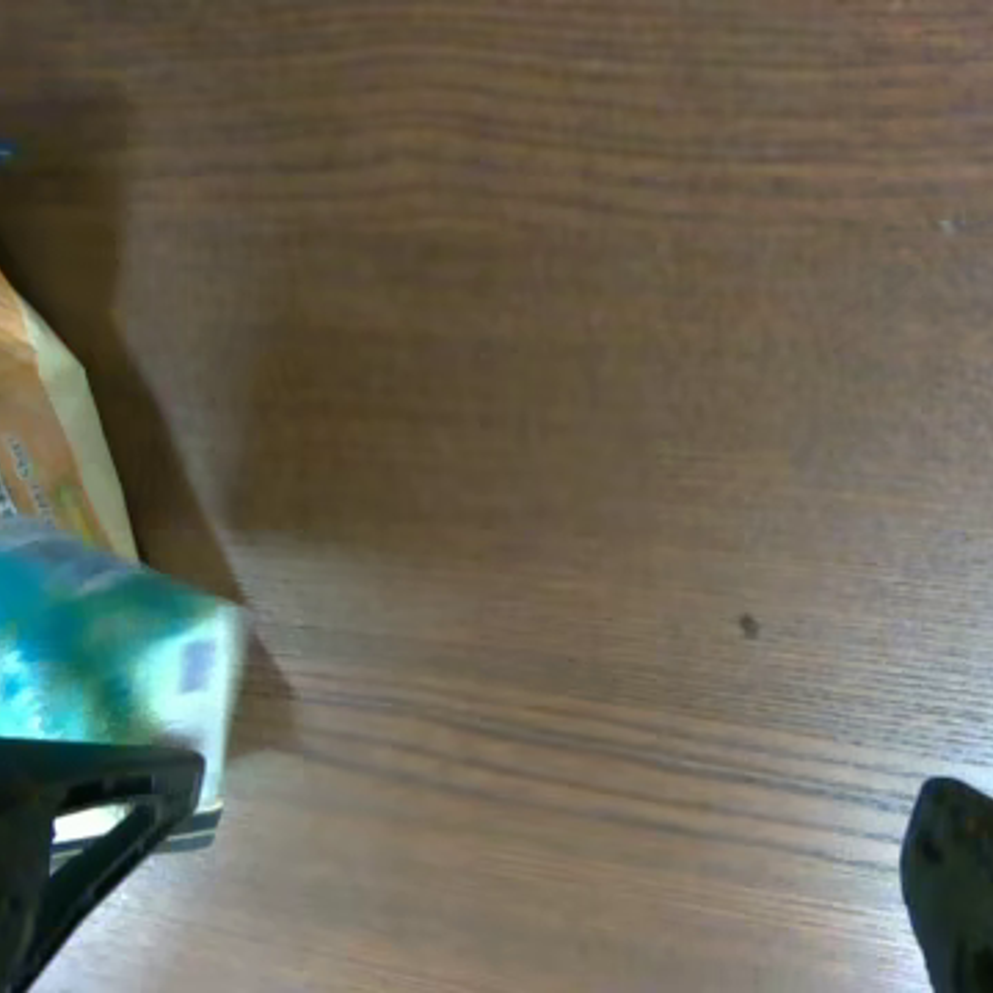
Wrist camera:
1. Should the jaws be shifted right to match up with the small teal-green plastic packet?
no
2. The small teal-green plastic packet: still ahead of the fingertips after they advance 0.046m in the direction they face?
yes
